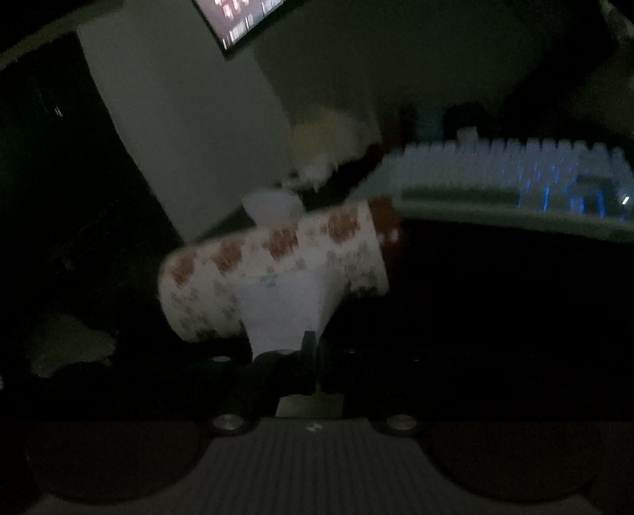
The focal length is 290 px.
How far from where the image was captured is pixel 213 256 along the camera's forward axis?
18.7cm

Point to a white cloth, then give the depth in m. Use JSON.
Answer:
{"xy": [281, 312], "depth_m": 0.160}

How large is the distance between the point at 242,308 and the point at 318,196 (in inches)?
11.58

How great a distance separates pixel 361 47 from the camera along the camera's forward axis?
431mm

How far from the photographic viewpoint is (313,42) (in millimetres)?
478

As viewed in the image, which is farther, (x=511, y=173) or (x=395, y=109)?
(x=395, y=109)

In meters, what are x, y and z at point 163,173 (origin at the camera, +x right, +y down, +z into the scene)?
(-0.597, -0.377, 0.973)

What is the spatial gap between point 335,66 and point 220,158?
52.5cm

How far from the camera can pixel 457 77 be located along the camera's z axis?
36.6 cm

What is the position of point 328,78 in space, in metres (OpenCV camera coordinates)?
(0.019, -0.408, 0.527)

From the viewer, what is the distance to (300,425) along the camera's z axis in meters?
0.055

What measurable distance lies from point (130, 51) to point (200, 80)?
0.402 metres

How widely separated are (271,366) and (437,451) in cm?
6.0

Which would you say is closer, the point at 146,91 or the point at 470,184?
the point at 470,184

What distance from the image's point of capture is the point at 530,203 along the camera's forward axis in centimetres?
18.2

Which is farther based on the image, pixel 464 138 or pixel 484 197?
pixel 464 138

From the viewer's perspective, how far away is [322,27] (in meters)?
0.439

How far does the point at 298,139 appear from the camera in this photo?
1.576 feet
